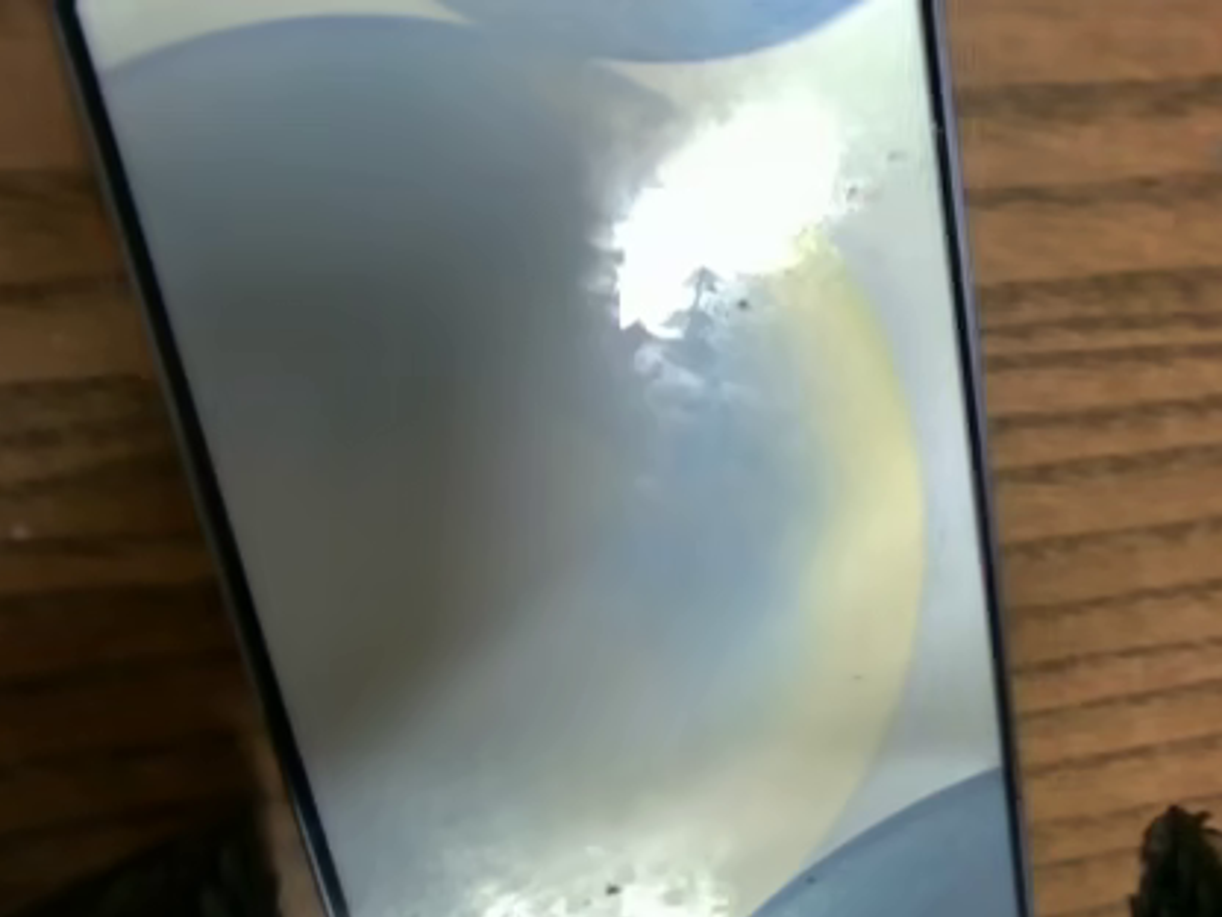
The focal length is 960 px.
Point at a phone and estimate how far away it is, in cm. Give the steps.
Pixel: (618, 530)
Opposite edges: (220, 559), (992, 488)
Apparent size = √((992 − 220)² + (559 − 488)²) = 775 px
Actual size ≈ 8.2 cm
Distance = focal length × actual size / apparent size = 960 × 8.2 / 775 = 10.2 cm
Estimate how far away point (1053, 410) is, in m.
0.111
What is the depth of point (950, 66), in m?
0.101
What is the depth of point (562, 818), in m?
0.105
